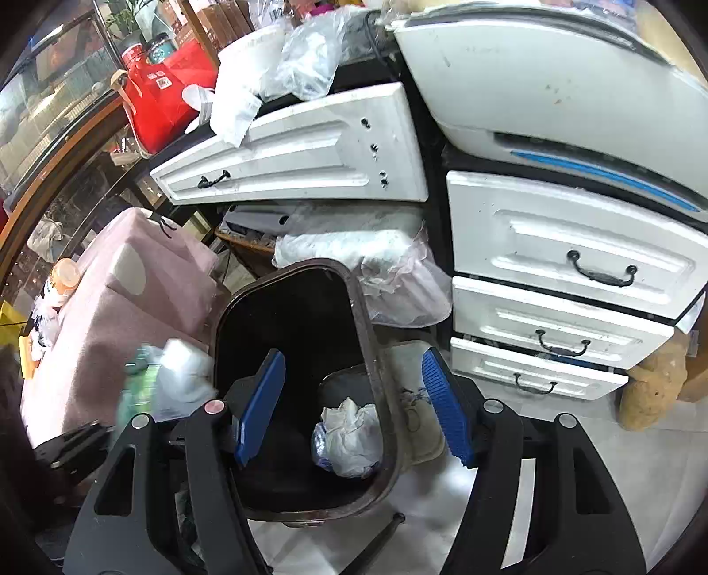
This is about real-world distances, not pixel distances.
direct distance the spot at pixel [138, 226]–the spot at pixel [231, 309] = 19 cm
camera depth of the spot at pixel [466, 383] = 9 cm
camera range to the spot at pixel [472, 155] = 25 cm
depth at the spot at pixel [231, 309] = 36 cm
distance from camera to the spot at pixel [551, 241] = 26 cm
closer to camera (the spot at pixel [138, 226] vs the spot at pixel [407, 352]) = the spot at pixel [138, 226]
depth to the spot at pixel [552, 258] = 28 cm
